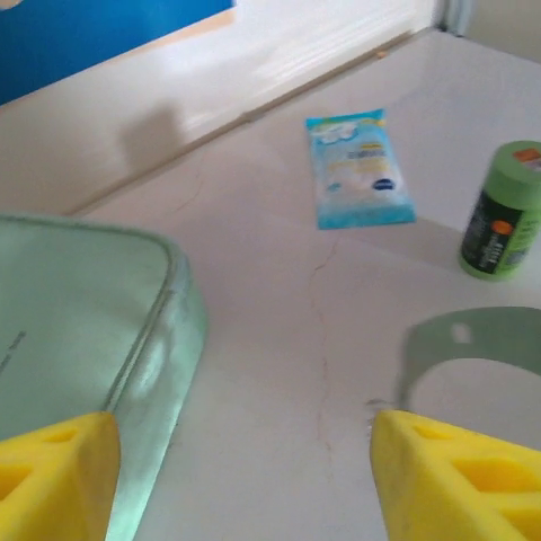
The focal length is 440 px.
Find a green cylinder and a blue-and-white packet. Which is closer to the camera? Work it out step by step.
Green cylinder: pixel (528, 174), depth ≈ 30.0 cm
Blue-and-white packet: pixel (361, 188), depth ≈ 45.0 cm
Compare the depths: 30.0 < 45.0
Closer: green cylinder
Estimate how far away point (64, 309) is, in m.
0.298
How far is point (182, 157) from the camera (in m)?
0.552
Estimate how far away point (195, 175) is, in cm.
51.7
